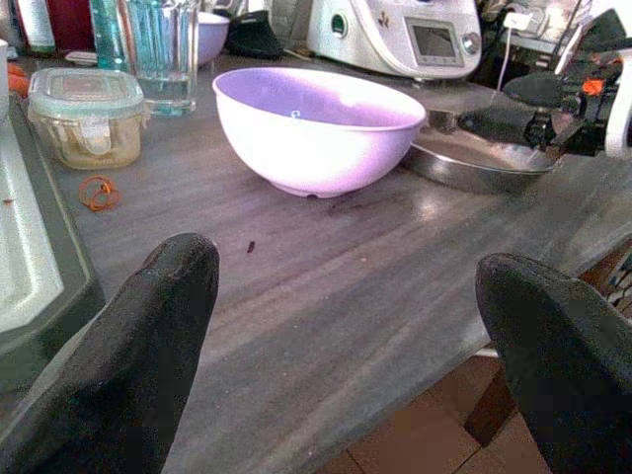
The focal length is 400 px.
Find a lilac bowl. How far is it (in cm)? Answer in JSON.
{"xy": [321, 133], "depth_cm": 21.9}
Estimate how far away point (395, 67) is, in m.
0.655
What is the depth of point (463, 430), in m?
0.968
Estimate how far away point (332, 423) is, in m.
0.150
